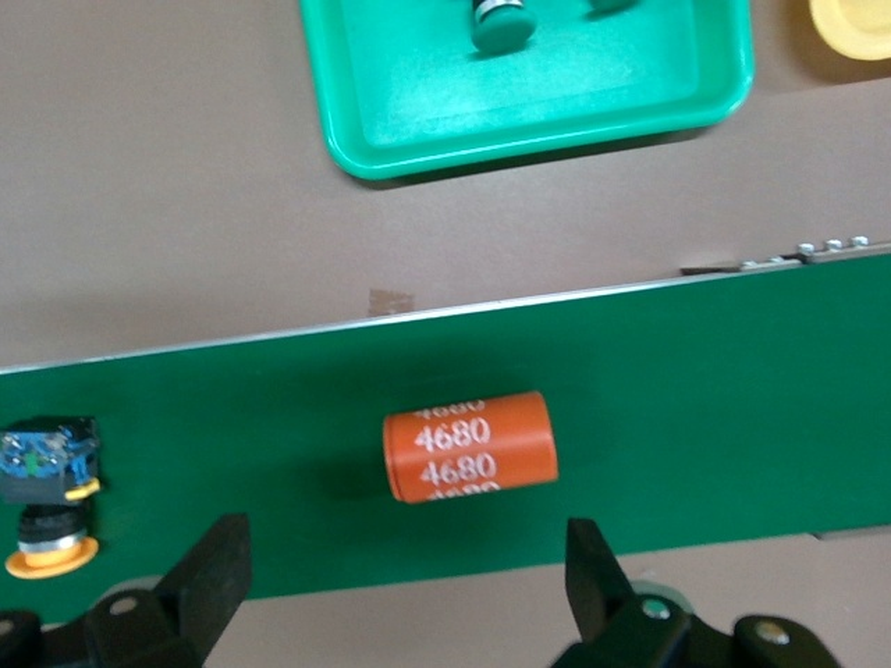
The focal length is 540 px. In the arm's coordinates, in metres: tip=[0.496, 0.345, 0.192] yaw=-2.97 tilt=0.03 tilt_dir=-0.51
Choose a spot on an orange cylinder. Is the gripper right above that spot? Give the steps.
Orange cylinder: pixel (471, 446)
Going straight down, the gripper lands at: (426, 455)
Error right in the picture ≈ 0.019 m
Error up in the picture ≈ 0.004 m
Picture right, in the arm's axes = (cos(yaw), sin(yaw)) = (cos(-2.97), sin(-2.97)) = (-0.985, -0.171)
Picture up, in the arm's axes = (-sin(yaw), cos(yaw)) = (0.171, -0.985)
Move = error right * picture right + error up * picture up = 0.019 * (-0.985, -0.171) + 0.004 * (0.171, -0.985) = (-0.018, -0.007) m
Target = tip + move = (0.496, 0.345) + (-0.018, -0.007) = (0.478, 0.338) m
Length of the move = sqrt((-0.018)^2 + (-0.007)^2) = 0.019 m
Lined up (within 0.02 m)? 0.019 < 0.02, so yes
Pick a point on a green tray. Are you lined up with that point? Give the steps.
Green tray: pixel (557, 118)
Going straight down, the gripper lands at: (426, 455)
Error right in the picture ≈ 0.078 m
Error up in the picture ≈ 0.177 m
Picture right, in the arm's axes = (cos(yaw), sin(yaw)) = (cos(-2.97), sin(-2.97)) = (-0.985, -0.171)
Picture up, in the arm's axes = (-sin(yaw), cos(yaw)) = (0.171, -0.985)
Move = error right * picture right + error up * picture up = 0.078 * (-0.985, -0.171) + 0.177 * (0.171, -0.985) = (-0.047, -0.188) m
Target = tip + move = (0.496, 0.345) + (-0.047, -0.188) = (0.449, 0.157) m
Length of the move = sqrt((-0.047)^2 + (-0.188)^2) = 0.194 m
Lined up (within 0.02 m)? 0.194 >= 0.02, so no
